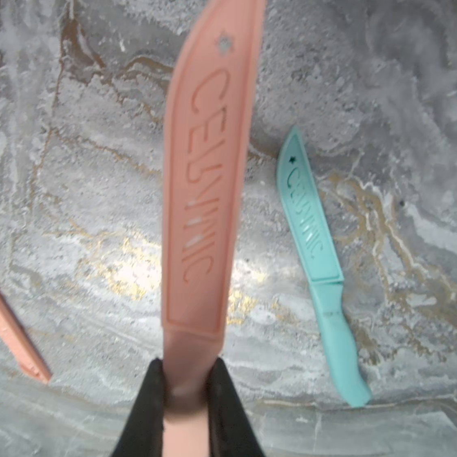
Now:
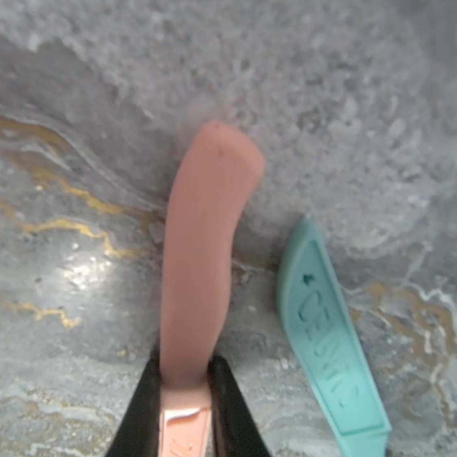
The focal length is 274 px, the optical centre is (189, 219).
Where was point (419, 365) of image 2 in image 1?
[364, 240]
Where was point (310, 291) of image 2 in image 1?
[293, 167]
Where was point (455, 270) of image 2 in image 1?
[379, 170]
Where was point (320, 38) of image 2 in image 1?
[302, 37]
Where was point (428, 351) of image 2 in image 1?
[368, 228]
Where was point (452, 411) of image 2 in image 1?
[390, 284]
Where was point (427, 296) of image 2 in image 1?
[364, 186]
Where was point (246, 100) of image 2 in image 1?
[267, 63]
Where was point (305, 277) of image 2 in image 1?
[291, 159]
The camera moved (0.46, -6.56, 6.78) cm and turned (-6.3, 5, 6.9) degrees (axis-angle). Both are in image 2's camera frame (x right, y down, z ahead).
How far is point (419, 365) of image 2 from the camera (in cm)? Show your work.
In image 1: (364, 240)
Lens distortion: small, but non-square pixels can throw off triangulation
Depth by eye ≈ 9.6 cm
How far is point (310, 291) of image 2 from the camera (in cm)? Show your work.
In image 1: (293, 167)
Lens distortion: small, but non-square pixels can throw off triangulation
Depth by eye ≈ 7.7 cm
